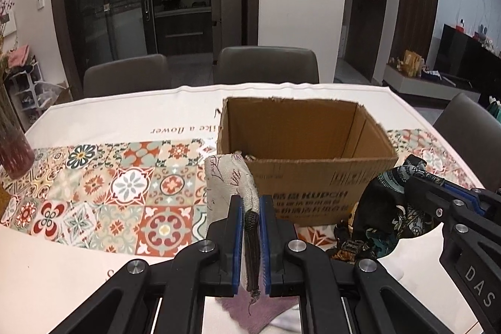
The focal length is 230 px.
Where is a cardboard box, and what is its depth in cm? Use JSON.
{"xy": [318, 152], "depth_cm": 43.2}
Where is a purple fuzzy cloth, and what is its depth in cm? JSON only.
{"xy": [266, 308], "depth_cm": 23.6}
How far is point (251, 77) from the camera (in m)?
0.797
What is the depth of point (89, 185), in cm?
39.9
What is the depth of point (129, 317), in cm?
4.4
